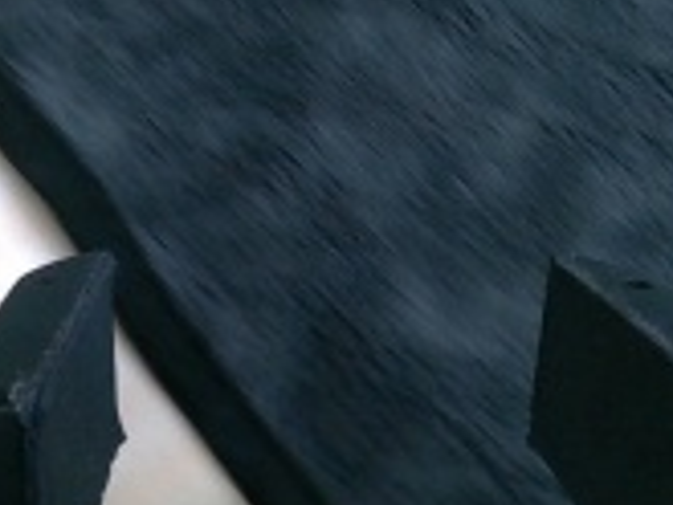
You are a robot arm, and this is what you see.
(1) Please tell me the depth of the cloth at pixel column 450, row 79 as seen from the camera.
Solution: 19.2 cm
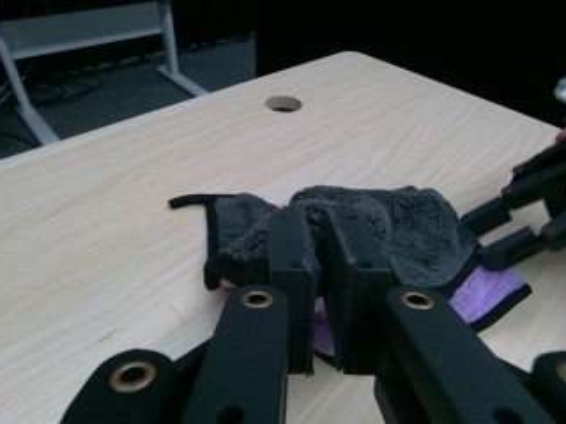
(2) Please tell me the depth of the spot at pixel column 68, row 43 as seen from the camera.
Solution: 175.5 cm
